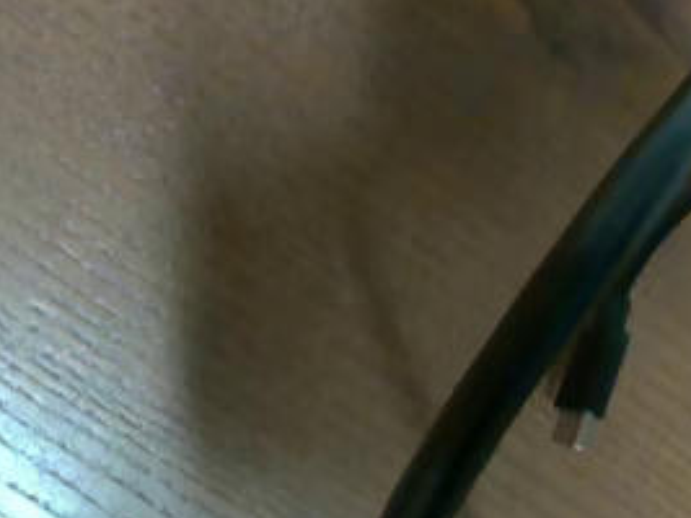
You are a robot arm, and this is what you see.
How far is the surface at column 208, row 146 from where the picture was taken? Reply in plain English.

Close to 16.4 cm.

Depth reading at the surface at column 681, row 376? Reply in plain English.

Its depth is about 18.3 cm.

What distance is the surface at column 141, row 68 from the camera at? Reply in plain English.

The camera is 16.1 cm from the surface at column 141, row 68.

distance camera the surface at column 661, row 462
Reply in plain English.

It's about 18.2 cm away.

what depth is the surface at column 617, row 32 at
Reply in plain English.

17.9 cm from the camera.

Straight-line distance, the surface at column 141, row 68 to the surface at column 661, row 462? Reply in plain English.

About 13.5 cm, straight-line.

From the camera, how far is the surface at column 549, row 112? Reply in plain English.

I'd estimate 17.7 cm.

